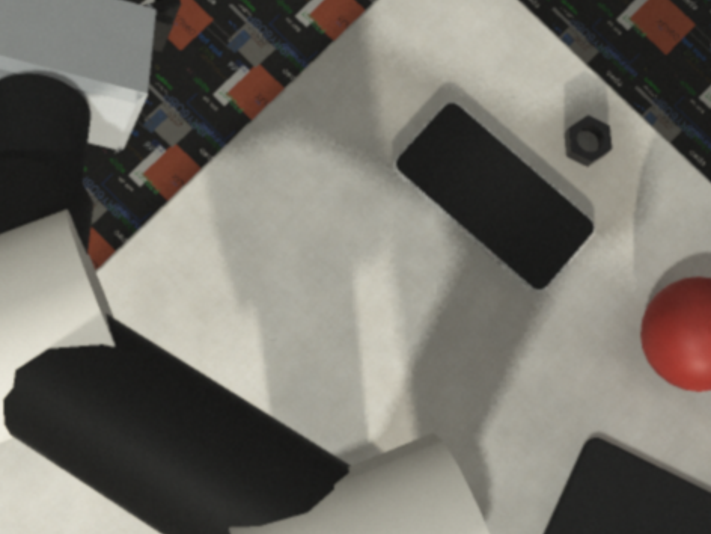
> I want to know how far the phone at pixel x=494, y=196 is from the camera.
1.046 meters.
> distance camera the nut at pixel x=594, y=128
1.058 meters.
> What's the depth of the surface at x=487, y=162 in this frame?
1.050 meters.
